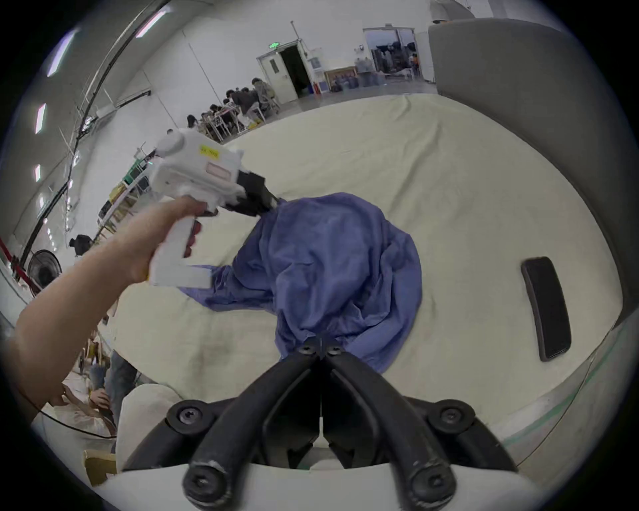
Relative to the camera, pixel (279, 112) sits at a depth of 166 in.
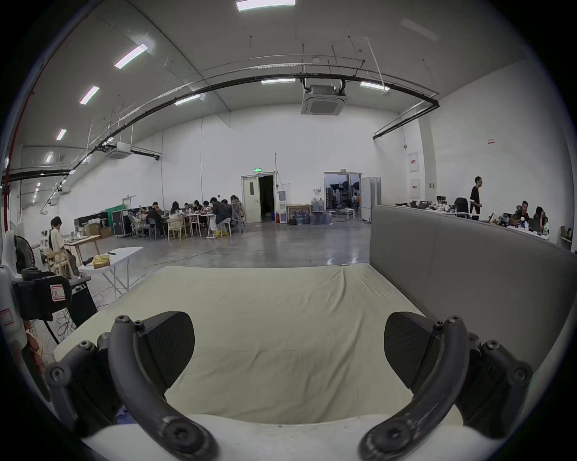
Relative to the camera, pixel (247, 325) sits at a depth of 28 in.
